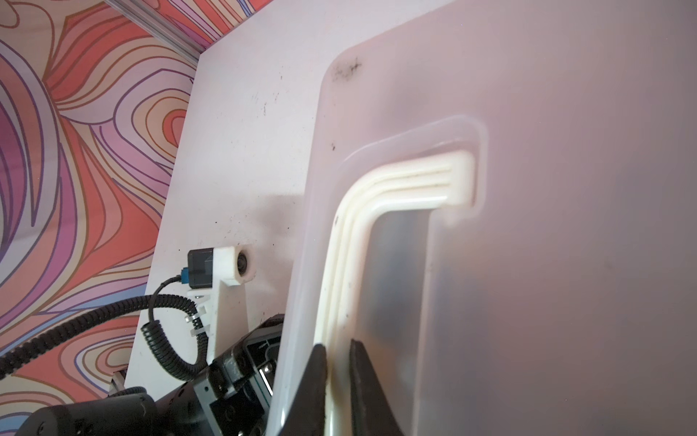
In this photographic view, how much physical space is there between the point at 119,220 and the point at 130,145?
0.158 meters

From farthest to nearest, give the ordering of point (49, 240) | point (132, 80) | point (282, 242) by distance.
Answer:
1. point (132, 80)
2. point (49, 240)
3. point (282, 242)

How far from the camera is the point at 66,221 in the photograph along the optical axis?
1.525ft

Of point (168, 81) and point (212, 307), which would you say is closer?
point (212, 307)

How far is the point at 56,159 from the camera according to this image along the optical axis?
45.2 cm

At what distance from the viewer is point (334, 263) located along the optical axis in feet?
0.321

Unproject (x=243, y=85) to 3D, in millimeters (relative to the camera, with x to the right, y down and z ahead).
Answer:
(-165, -223, 439)

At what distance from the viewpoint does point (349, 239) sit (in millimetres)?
98

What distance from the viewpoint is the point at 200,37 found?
0.593m

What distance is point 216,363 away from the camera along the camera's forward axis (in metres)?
0.173

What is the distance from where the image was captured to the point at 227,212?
384 millimetres

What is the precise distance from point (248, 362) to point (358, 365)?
0.424 ft

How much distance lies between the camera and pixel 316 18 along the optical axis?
0.349m

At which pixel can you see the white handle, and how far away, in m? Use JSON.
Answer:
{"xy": [376, 189], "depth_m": 0.096}

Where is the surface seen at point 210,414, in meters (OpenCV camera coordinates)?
(-0.081, 0.120, 0.159)

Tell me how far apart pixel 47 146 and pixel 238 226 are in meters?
0.416

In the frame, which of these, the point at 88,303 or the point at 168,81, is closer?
the point at 88,303

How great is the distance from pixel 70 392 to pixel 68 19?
26.54 inches
